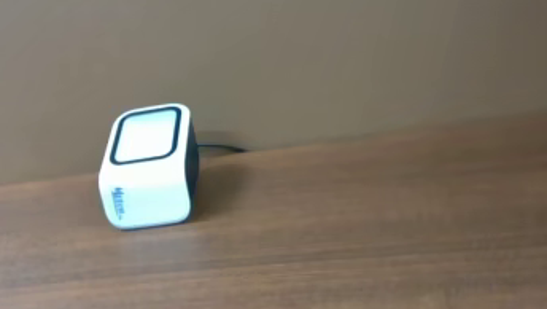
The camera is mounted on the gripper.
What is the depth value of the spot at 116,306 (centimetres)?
41.2 centimetres.

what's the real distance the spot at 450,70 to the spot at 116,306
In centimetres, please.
43.4 centimetres.

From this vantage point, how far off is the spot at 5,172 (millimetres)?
683 millimetres.

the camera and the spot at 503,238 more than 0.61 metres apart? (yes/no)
No.

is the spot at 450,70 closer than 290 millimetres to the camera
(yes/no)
No.

